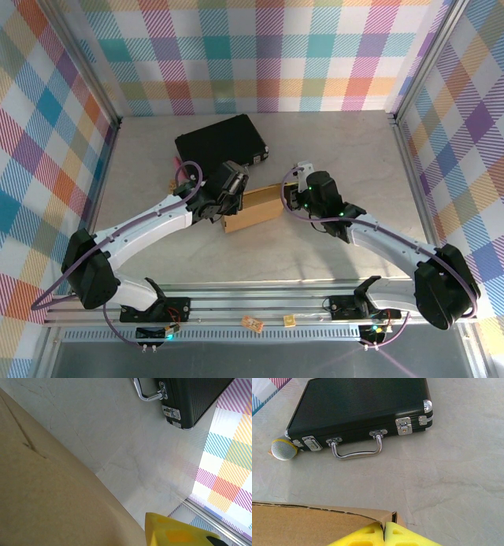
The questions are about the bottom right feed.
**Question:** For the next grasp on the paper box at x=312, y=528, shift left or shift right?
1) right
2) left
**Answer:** 2)

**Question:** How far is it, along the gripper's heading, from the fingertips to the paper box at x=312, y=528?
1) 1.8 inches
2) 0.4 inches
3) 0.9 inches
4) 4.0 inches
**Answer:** 2)

